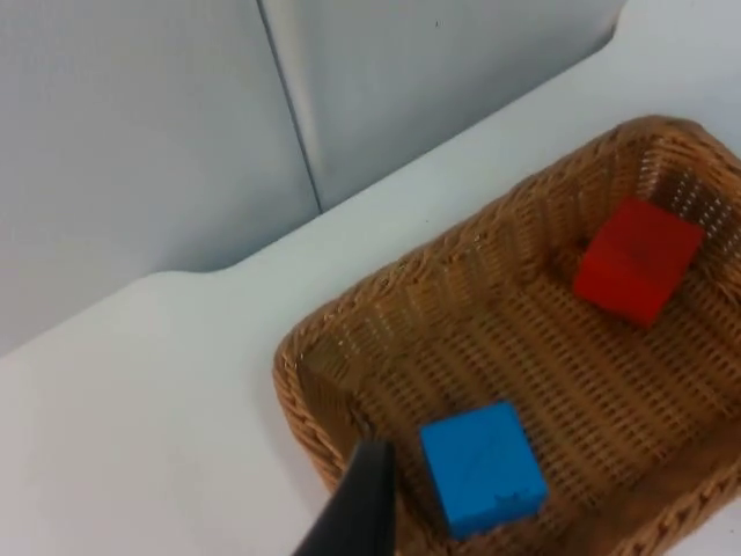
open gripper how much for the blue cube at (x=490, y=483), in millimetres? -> Around 49 mm across.
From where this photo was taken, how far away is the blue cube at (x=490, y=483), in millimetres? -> About 345 mm from the camera.
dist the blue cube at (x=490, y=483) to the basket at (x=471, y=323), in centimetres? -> It comes to 12.0 cm.
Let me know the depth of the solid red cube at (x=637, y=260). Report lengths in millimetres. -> 390 mm from the camera.
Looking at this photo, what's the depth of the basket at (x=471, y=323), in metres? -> It's 0.440 m away.
